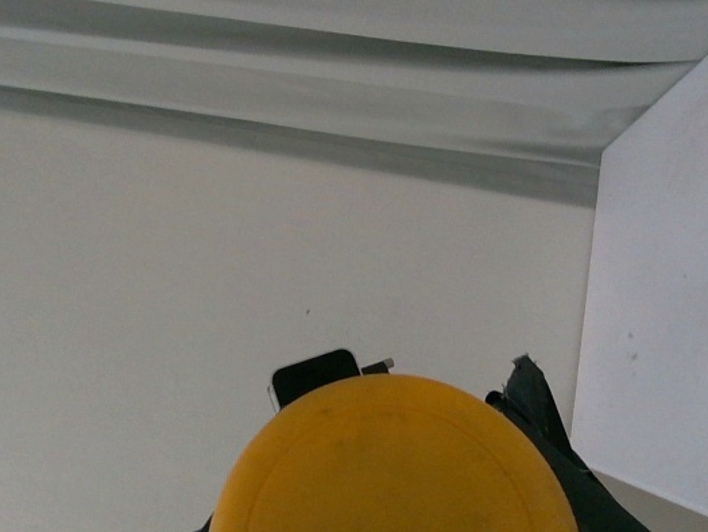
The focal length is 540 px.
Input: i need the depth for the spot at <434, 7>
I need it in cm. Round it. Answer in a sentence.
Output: The z-distance from the camera to the spot at <434, 7> is 55 cm.
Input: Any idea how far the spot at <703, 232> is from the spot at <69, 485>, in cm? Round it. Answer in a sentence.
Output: The vector from the spot at <703, 232> to the spot at <69, 485> has a length of 89 cm.
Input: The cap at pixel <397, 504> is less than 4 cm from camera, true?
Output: Nope.
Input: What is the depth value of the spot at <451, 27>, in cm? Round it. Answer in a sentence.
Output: The camera sees the spot at <451, 27> at a depth of 57 cm.
